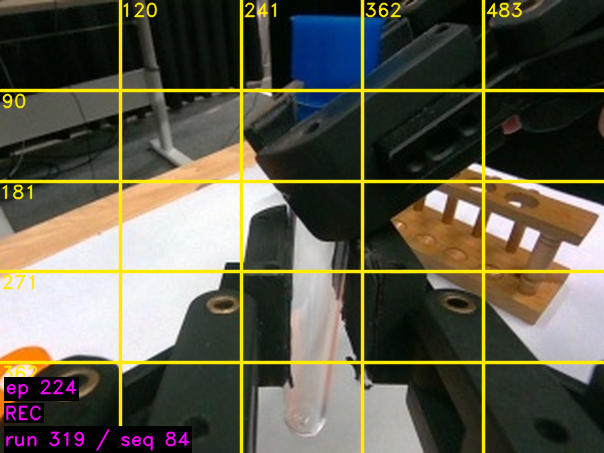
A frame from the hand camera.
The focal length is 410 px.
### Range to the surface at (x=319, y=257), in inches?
3.4 inches

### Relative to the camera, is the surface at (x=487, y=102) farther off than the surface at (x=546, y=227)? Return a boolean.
false

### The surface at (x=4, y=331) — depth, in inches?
11.9 inches

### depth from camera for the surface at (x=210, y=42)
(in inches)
90.9 inches

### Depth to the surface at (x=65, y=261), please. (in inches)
14.5 inches

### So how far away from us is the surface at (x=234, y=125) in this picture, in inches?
86.3 inches

